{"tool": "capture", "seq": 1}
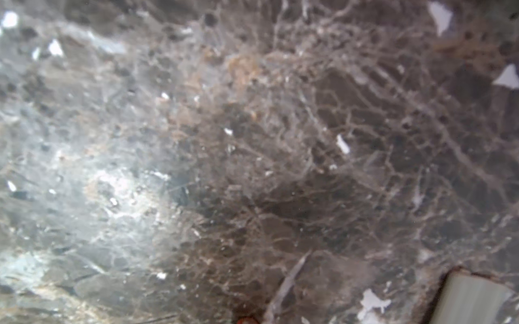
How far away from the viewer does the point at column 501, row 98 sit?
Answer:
~0.087 m.
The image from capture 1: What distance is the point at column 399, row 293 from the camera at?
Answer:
~0.100 m.
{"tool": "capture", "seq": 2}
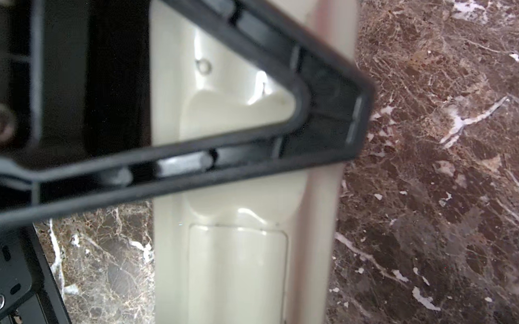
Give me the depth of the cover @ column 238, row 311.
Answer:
~0.062 m.
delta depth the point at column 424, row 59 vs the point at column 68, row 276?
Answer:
~0.039 m.
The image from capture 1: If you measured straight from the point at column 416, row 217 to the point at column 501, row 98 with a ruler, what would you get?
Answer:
~0.041 m.
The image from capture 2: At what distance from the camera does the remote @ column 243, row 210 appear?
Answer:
~0.063 m.
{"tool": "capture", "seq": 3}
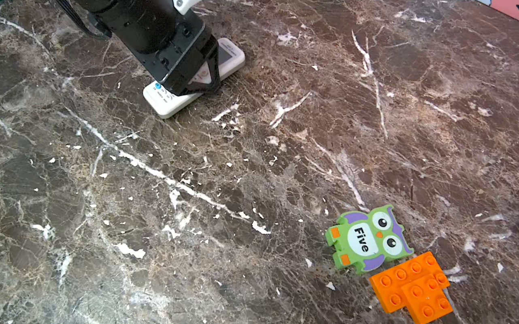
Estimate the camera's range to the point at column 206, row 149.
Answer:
~0.324 m.
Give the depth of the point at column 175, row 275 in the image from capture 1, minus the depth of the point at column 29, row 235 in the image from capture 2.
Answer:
-0.166 m.
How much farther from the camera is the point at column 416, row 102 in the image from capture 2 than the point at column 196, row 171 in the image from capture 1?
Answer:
0.176 m.
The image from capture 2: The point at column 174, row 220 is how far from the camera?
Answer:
~0.067 m.
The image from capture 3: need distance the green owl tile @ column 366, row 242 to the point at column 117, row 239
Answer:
~0.250 m.
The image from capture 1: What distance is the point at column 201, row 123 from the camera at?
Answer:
~0.082 m.
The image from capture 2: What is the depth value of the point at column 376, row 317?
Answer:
~0.199 m.
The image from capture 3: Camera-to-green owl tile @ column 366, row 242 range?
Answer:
~0.255 m.
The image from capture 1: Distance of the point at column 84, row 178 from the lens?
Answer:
~0.082 m.
